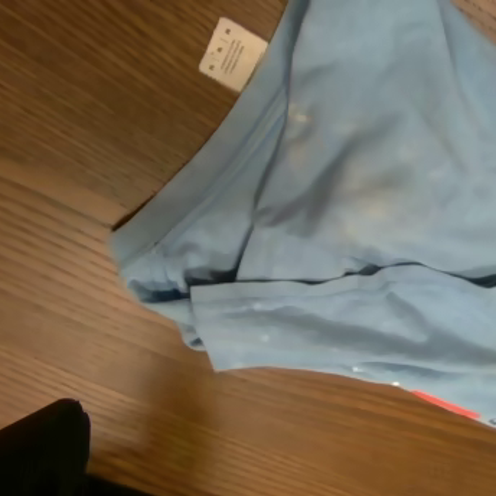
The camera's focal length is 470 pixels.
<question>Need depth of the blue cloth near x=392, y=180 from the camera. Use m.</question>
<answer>Approximately 0.251 meters.</answer>
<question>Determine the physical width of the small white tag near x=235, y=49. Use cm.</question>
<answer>My estimate is 2.3 centimeters.</answer>
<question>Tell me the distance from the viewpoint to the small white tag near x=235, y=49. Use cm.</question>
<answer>21.8 centimeters.</answer>
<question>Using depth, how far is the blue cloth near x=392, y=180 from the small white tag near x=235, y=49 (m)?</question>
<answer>They're about 0.102 meters apart.</answer>
